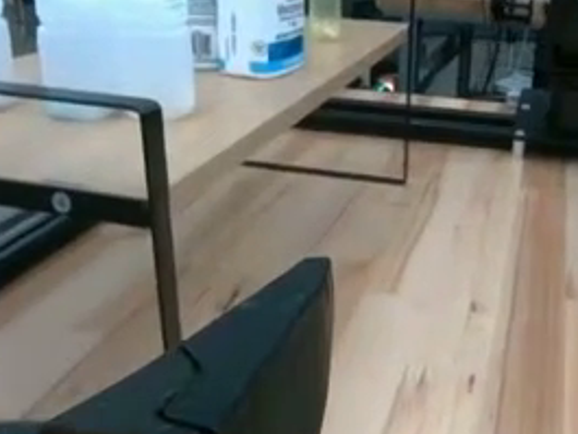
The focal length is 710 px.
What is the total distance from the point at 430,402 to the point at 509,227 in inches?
8.99

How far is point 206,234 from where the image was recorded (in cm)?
55.6

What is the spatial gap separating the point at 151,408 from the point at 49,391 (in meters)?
0.352

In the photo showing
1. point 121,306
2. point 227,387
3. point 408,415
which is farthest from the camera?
point 121,306

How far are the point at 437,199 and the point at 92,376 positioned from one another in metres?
0.325

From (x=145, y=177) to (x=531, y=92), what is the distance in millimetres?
633

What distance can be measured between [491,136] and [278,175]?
0.234m

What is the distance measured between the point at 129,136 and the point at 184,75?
0.137ft

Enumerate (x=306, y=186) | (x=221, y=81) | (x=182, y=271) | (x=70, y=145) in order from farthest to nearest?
(x=306, y=186) → (x=182, y=271) → (x=221, y=81) → (x=70, y=145)

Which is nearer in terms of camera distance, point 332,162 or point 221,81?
point 221,81

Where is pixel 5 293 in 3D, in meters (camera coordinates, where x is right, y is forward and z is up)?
(-0.176, 0.483, -0.047)

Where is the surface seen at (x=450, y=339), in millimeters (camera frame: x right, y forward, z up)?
(97, 419, -73)

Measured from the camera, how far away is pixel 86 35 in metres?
0.315

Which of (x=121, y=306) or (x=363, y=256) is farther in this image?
(x=363, y=256)

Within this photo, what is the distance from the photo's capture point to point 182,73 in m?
0.334

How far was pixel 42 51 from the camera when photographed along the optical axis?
0.326 m

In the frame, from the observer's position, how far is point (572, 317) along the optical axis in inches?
17.02

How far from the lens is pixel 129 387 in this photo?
70 millimetres

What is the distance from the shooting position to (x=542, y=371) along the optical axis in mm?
387

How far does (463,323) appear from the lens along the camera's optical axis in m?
0.433

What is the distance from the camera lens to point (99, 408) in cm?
6.7

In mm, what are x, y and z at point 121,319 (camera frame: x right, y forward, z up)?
(-99, 451, -61)

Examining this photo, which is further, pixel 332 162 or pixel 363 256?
pixel 332 162
